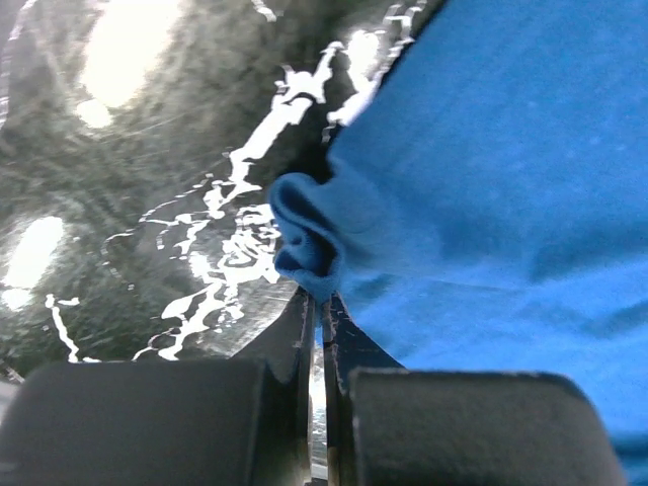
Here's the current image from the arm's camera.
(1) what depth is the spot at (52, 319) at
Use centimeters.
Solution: It's 16 cm away.
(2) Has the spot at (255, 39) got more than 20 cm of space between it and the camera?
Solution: no
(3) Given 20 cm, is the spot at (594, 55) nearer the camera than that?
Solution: yes
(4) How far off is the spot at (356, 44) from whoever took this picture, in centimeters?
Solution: The spot at (356, 44) sits about 10 cm away.
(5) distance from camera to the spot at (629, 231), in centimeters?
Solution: Approximately 15 cm.
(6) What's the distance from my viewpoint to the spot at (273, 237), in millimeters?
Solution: The depth is 142 mm.
